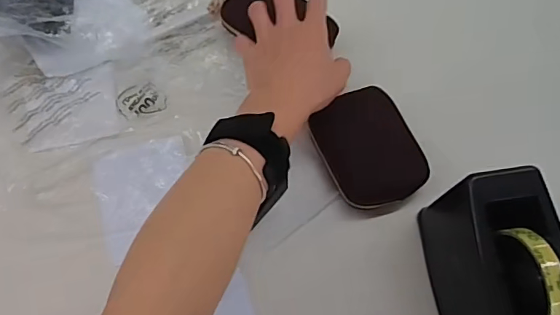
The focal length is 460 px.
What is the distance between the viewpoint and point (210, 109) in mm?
465

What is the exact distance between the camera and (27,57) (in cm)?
48.5

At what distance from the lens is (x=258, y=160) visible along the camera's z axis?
1.046ft

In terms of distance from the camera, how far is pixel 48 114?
0.448 meters

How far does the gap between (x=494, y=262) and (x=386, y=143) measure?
0.469ft

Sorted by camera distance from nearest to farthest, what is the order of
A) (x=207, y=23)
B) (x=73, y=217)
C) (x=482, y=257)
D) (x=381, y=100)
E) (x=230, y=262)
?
(x=230, y=262), (x=482, y=257), (x=73, y=217), (x=381, y=100), (x=207, y=23)

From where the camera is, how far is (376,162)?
0.424 m

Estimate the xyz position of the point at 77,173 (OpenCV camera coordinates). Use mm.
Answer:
(-190, 15, 425)

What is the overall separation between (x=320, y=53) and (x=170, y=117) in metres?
0.160

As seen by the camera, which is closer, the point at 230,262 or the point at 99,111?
the point at 230,262

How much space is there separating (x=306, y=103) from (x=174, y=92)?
16.4 cm

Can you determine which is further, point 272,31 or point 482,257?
point 272,31

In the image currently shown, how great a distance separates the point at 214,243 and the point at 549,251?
217mm

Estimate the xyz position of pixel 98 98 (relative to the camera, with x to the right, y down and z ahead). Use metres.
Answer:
(-0.181, -0.057, 0.461)

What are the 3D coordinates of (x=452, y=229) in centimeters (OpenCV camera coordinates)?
(13.6, 5.8, 37.2)

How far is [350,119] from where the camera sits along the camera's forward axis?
0.434 meters

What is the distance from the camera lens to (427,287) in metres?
0.400

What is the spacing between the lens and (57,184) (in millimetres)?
416

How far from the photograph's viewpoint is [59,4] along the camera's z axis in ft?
1.502

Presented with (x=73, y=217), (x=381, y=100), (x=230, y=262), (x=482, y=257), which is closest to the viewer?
(x=230, y=262)

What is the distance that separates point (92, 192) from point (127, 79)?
13.0 centimetres

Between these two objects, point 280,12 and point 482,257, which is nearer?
point 482,257

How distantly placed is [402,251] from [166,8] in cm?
35.6
